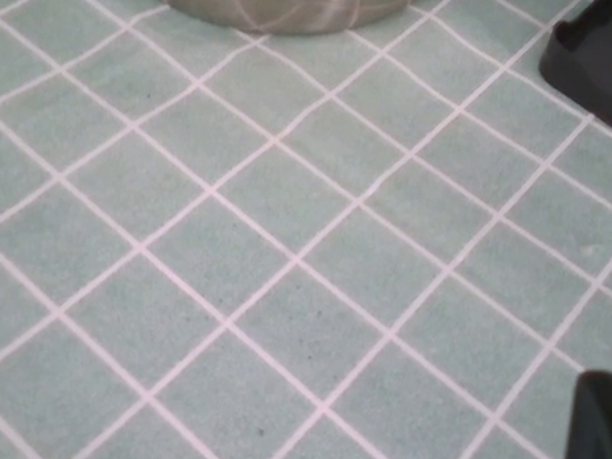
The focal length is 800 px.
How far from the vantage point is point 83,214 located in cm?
31.1

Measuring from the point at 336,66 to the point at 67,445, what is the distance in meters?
0.20

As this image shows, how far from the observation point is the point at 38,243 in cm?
30.2

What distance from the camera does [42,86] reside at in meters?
0.35

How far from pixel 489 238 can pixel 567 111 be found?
0.09 m

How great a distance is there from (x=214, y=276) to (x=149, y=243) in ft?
0.09

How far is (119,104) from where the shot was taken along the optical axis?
345mm

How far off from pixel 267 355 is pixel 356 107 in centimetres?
12.9

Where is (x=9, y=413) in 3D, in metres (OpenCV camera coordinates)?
(-0.097, 0.060, 0.266)

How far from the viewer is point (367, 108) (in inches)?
14.13

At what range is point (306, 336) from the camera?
0.959 ft

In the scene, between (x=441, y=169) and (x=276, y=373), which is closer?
(x=276, y=373)

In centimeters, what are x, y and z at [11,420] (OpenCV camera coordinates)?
(-9.6, 6.2, 26.5)

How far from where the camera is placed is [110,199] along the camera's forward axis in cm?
31.7

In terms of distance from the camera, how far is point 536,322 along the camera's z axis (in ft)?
1.00

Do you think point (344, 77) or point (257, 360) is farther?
point (344, 77)

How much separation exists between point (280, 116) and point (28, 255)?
0.395ft

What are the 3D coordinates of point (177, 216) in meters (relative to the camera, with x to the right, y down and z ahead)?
(-0.051, -0.005, 0.315)

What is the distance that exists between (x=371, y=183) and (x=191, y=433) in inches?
5.01

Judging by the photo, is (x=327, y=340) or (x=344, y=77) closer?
(x=327, y=340)

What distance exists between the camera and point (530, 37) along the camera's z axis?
39.6 centimetres
